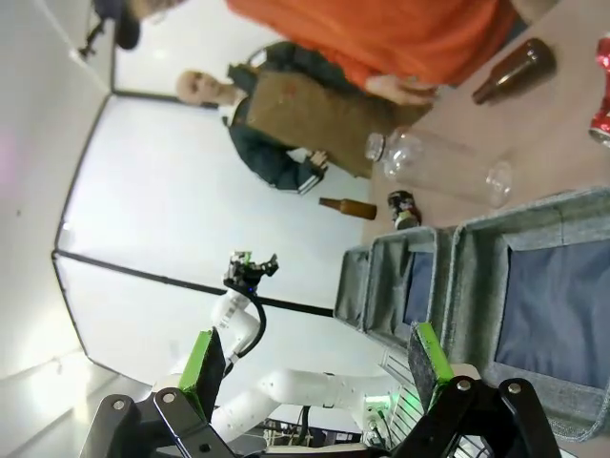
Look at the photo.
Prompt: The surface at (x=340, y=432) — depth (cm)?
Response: About 176.1 cm.

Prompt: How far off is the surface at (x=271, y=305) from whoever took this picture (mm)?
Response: About 1444 mm.

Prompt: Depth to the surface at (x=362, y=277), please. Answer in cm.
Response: About 107.7 cm.

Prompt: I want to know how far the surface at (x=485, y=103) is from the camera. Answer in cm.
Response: About 55.7 cm.

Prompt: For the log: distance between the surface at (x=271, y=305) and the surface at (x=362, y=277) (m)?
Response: About 0.517 m.

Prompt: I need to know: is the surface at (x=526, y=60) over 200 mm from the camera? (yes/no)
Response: Yes.

